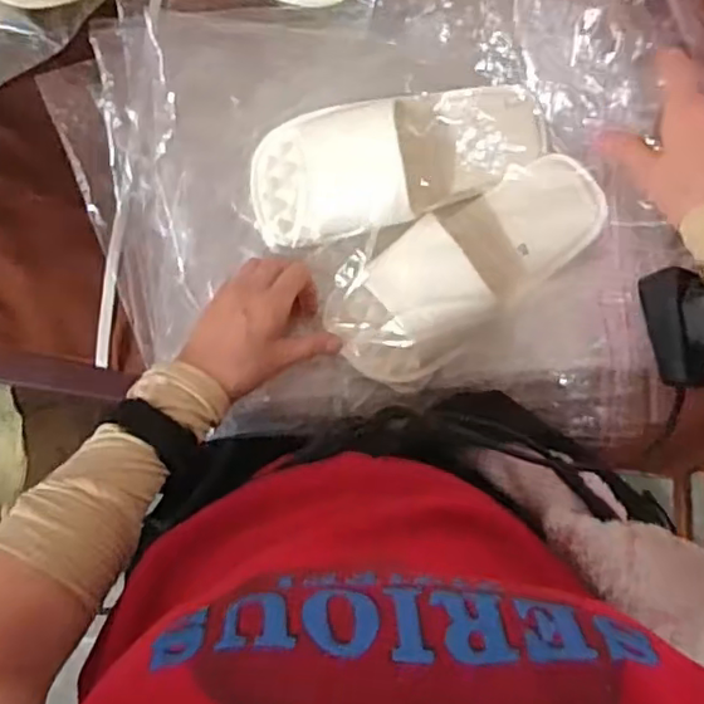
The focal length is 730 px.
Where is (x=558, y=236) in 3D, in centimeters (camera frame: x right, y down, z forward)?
(16.3, -9.1, 57.8)

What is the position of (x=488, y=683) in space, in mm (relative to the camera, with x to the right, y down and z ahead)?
(49, 120, 265)

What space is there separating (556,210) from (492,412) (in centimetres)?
16.7

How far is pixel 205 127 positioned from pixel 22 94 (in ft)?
0.453

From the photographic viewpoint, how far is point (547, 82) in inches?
22.69

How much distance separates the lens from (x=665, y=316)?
17.00 inches

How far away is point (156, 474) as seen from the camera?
458mm

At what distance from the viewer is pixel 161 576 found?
1.291 feet

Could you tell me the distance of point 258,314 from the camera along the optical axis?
0.518 m

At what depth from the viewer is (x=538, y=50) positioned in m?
0.569

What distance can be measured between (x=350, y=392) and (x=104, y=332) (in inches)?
8.00

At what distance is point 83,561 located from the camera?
40.6cm

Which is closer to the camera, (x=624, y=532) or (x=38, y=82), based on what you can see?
(x=624, y=532)

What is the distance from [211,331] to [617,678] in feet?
1.132

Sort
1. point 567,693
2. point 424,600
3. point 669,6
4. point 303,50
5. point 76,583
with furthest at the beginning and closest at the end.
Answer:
point 303,50
point 669,6
point 76,583
point 424,600
point 567,693

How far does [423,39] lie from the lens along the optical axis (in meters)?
0.566

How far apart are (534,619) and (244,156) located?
0.416 m

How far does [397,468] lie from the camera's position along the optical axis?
0.429 metres

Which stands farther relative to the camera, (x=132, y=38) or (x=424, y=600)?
(x=132, y=38)

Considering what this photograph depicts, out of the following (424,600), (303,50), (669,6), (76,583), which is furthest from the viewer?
(303,50)

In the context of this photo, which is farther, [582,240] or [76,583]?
[582,240]

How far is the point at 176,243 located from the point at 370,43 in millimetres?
215

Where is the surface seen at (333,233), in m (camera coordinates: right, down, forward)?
(-0.014, -0.091, 0.562)
